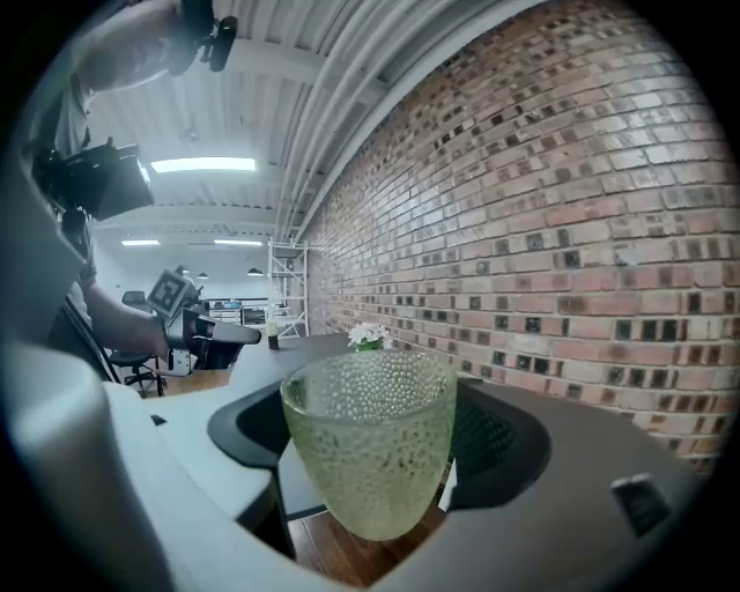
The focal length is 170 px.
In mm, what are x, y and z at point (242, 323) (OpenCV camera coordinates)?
(-3641, 903, 4309)

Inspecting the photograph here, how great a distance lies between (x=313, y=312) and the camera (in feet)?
8.17

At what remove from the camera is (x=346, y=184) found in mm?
1510

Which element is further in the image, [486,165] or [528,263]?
[486,165]

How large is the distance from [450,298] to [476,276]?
138 mm

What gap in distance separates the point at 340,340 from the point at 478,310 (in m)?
0.92

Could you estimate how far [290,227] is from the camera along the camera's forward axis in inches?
134.74

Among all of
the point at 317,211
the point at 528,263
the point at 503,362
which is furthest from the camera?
the point at 317,211

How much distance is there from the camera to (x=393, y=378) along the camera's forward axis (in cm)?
10.7

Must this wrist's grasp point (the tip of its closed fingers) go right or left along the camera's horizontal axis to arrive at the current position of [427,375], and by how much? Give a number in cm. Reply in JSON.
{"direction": "right", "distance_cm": 4.2}

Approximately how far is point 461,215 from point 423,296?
0.38 m

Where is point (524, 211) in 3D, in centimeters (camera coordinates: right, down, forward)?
(46.7, -24.4, 40.0)

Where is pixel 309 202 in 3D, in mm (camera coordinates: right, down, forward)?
(-1124, -1641, 2946)

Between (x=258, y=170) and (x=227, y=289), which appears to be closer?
(x=258, y=170)

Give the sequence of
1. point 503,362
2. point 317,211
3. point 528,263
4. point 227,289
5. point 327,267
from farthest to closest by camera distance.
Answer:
point 227,289, point 317,211, point 327,267, point 503,362, point 528,263

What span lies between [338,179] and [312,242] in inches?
43.40

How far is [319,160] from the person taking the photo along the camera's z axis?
1.58 metres

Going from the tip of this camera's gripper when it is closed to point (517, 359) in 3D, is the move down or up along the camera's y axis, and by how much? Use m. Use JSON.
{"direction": "down", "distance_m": 0.156}

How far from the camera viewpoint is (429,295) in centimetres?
74.0

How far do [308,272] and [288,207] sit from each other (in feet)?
3.79

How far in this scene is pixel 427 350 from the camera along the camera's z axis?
747 millimetres

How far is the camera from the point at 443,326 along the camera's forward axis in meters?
0.68

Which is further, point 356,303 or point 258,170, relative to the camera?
point 258,170

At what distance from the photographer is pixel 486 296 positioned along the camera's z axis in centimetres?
52.7

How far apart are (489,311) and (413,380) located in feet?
1.82

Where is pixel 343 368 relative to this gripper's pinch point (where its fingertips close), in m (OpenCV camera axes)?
(-0.010, -0.003, 0.002)

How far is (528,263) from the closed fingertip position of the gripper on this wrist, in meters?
0.58
